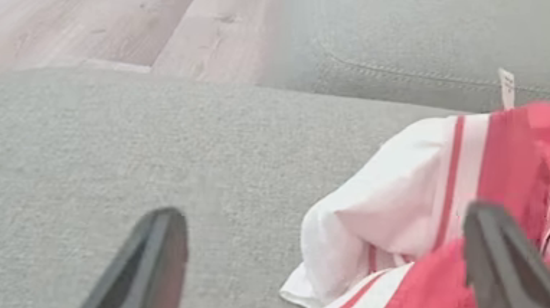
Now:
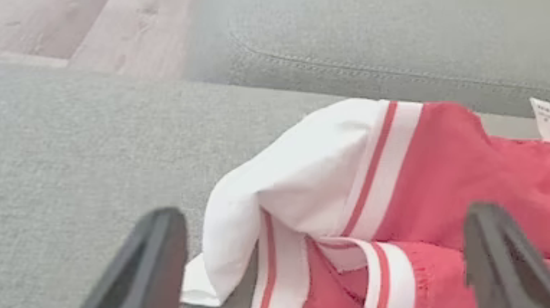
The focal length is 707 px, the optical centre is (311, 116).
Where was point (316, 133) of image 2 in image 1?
[427, 144]
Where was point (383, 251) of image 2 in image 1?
hidden
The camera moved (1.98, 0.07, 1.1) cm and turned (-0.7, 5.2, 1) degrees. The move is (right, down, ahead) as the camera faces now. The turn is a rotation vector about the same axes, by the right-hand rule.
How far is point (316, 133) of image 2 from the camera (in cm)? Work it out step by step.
Match in image 1: (427, 144)
Lens distortion: small
Without the rotation = (427, 144) rotated by (0.7, -5.2, -1) degrees = (362, 134)
Disparity in x = 362 - 316 = 46 px
Pixels from centre = 362 - 311 = 51 px
Depth = (focal length * move right - pixels from centre * move ahead) / disparity = (707 * 1.98 - 51 * 1.1) / 46 = (1399.86 - 56.1) / 46 = 1343.76 / 46 = 29.2 cm
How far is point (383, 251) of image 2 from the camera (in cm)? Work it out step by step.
Match in image 1: hidden, so can't triangulate
Estimated depth ~ 26.6 cm
